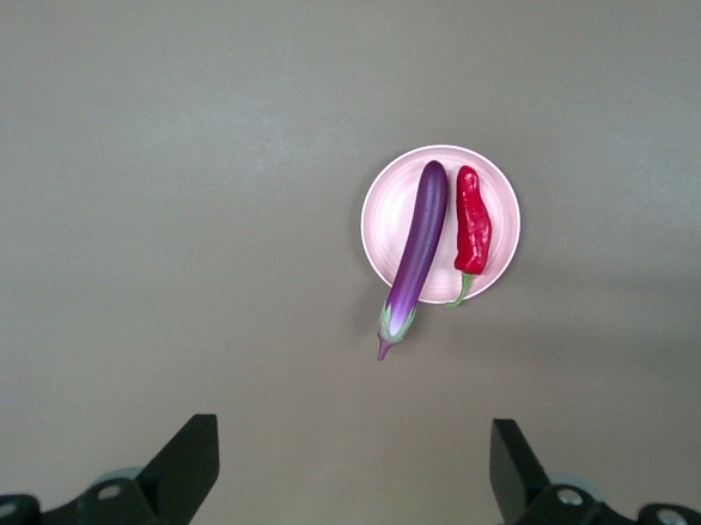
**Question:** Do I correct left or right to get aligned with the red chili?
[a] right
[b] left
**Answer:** a

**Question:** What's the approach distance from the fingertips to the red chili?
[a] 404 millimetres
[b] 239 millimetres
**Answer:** a

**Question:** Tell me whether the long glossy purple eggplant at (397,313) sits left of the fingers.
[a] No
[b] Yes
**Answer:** a

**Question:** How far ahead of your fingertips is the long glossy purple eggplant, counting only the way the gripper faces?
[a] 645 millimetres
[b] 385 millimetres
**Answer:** b

